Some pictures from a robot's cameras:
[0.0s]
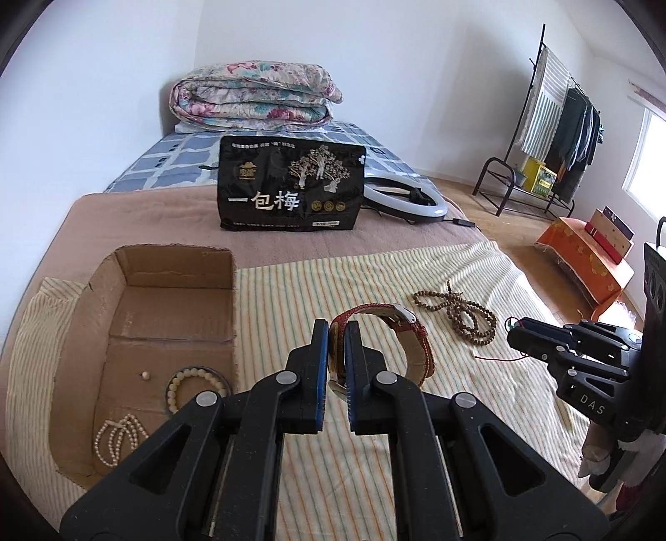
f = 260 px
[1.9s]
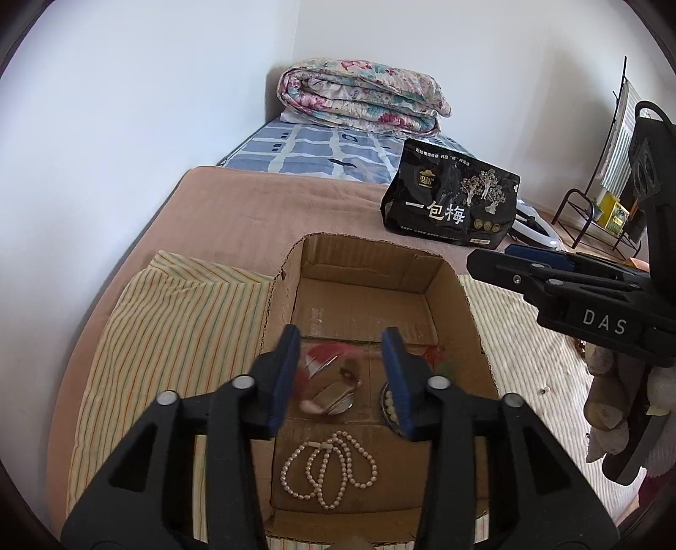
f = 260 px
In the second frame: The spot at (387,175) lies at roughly 24.2 in from the camera.
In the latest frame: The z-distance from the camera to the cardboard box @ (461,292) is 9.4 in.
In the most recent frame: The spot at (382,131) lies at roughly 39.6 in from the camera.
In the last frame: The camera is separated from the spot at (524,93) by 44.8 in.
